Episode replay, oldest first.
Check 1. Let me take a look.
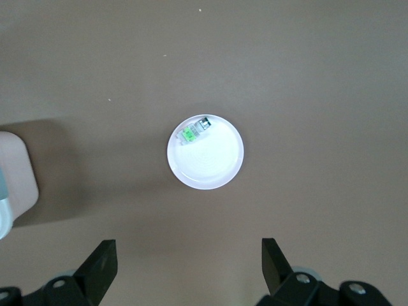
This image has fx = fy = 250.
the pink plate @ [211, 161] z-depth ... 617 millimeters
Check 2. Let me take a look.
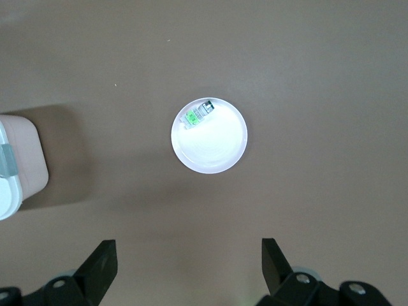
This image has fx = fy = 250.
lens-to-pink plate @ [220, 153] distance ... 617 millimeters
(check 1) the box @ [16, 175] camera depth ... 529 millimeters
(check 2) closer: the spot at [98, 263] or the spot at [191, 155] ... the spot at [98, 263]
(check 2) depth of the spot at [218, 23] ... 573 millimeters
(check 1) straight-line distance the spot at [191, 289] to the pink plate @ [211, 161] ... 365 millimeters
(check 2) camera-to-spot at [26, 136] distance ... 567 millimeters
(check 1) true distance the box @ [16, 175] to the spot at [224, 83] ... 507 millimeters
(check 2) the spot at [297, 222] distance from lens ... 643 millimeters
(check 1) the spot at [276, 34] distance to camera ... 572 millimeters
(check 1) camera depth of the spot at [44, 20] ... 550 millimeters
